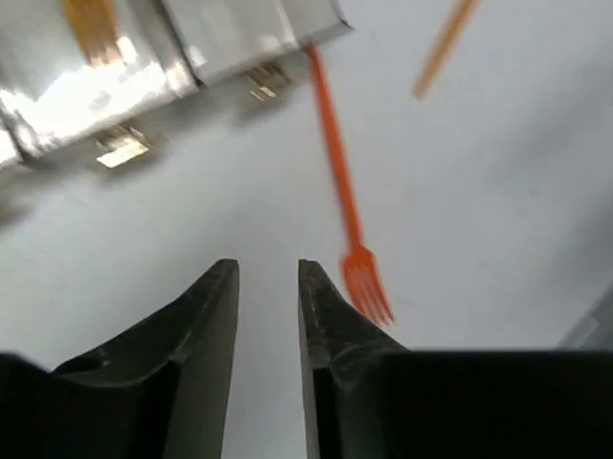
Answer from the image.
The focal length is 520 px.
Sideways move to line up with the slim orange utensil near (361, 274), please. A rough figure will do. Right: 0.05 meters.
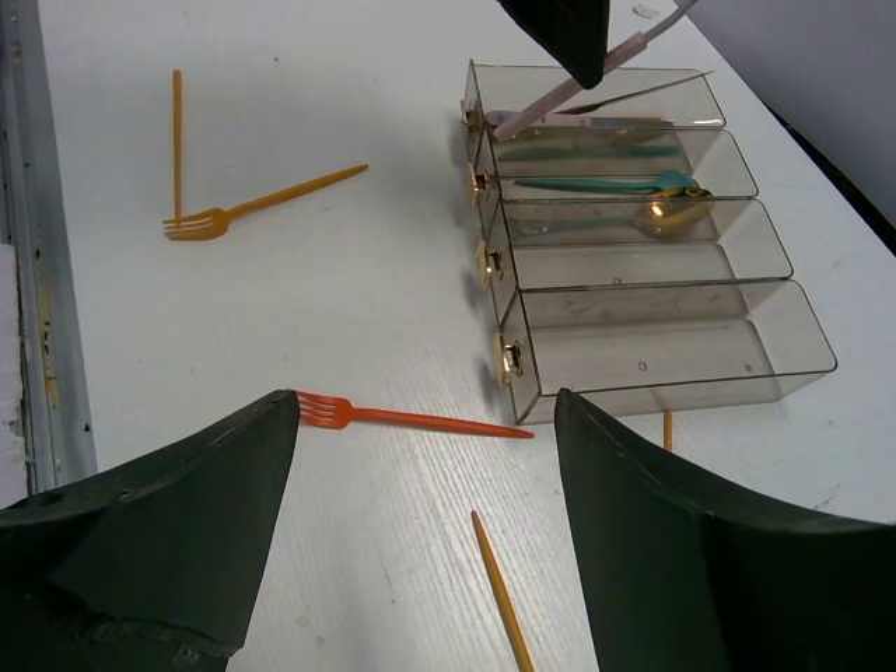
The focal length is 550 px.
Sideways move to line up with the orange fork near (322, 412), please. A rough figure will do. Left: 0.08 meters.
